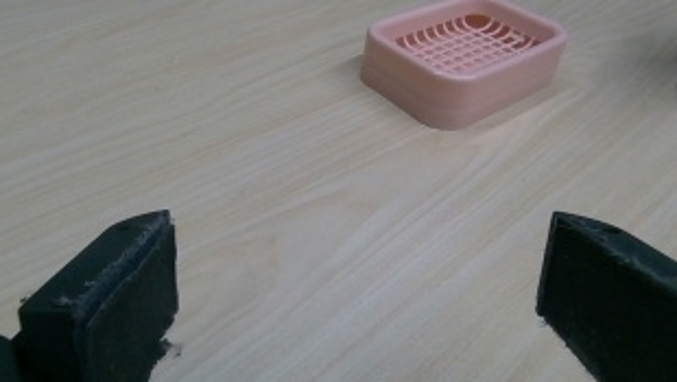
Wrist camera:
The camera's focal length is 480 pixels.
the spot at (254, 38) camera depth:
0.35 m
estimated depth of the dish located at (444, 99):
0.28 m
d(the dish located at (444, 99), the spot at (354, 118)):
0.05 m
the spot at (221, 343) depth estimate:
0.18 m
closer: the spot at (151, 160) or the spot at (22, 354):
The spot at (22, 354)
foreground pick, the spot at (136, 42) vs the spot at (354, 118):
The spot at (354, 118)
